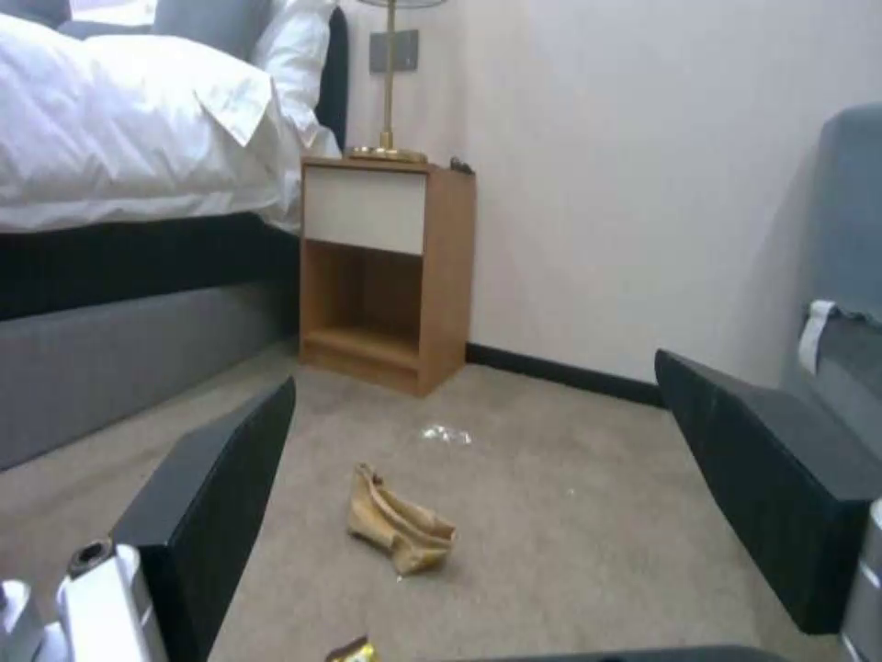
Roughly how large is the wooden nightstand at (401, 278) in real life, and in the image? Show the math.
True size ≈ 49.6 cm
Edges: (301, 274), (472, 281)
Apparent size = sqrt((472 - 301)^2 + (281 - 274)^2) = 171 px
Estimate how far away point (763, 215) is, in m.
1.076
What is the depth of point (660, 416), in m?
1.187
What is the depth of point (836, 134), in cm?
90.5
